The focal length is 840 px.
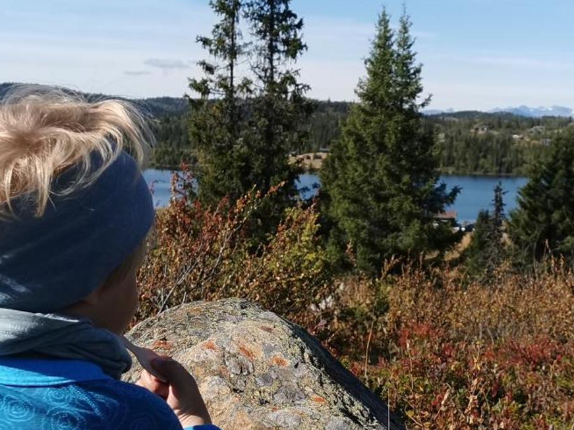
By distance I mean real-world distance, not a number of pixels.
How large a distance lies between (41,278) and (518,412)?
397 centimetres

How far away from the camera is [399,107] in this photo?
40676 mm

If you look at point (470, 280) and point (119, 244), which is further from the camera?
point (470, 280)

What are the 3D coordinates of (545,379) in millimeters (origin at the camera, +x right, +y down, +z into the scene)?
(1833, 1165, 5753)

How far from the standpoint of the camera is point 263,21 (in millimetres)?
30920

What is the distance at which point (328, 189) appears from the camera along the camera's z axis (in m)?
43.0

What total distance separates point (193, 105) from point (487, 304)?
75.0 ft

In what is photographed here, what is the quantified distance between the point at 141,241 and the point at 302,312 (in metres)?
5.82

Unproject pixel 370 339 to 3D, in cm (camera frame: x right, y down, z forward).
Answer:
(74, 111, 739)

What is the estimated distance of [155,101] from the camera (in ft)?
9.83

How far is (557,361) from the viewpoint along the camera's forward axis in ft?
20.8

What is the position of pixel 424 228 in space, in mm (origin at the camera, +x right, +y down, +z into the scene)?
(6408, 649, 38902)

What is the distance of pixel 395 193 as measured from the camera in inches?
1553

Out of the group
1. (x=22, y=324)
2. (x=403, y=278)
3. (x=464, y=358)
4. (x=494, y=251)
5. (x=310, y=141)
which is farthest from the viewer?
(x=494, y=251)

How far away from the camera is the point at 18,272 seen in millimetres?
1859

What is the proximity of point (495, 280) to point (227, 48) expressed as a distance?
1935cm

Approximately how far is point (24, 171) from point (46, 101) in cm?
39

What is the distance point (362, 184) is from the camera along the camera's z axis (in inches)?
1571

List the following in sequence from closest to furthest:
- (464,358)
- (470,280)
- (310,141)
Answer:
(464,358)
(470,280)
(310,141)

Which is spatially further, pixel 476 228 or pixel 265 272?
pixel 476 228

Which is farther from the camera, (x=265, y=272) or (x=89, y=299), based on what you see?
(x=265, y=272)

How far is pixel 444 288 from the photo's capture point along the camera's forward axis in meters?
11.1

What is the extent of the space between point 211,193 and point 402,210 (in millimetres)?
12554
